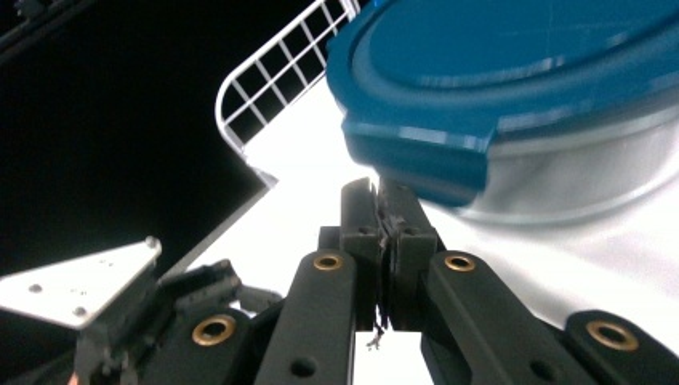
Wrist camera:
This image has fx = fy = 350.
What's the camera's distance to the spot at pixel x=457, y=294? About 2.4 inches.
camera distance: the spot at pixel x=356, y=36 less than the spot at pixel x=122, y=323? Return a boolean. True
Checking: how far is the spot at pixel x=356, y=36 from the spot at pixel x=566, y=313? Roughly 10.4 inches.
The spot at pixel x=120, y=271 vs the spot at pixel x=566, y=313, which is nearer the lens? That's the spot at pixel x=120, y=271.
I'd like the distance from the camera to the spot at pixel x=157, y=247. Maybe 9.0 inches.
